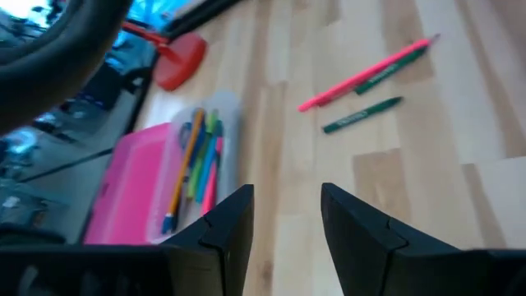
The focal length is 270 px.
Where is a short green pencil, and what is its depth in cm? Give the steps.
Pixel: (388, 104)
Opposite edges: (324, 131), (403, 98)
Span in pixels = sqrt((403 - 324)^2 + (131 - 98)^2) = 86 px
True span ≈ 8.8 cm
Distance from the camera = focal length * true span / span in pixels = 270 * 8.8 / 86 = 27.6 cm
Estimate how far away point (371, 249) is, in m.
0.066
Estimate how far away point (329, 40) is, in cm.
38.0
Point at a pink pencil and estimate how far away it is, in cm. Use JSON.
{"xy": [346, 86], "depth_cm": 32.0}
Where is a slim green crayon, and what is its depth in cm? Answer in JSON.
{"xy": [364, 87], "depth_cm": 30.5}
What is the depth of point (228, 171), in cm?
34.4
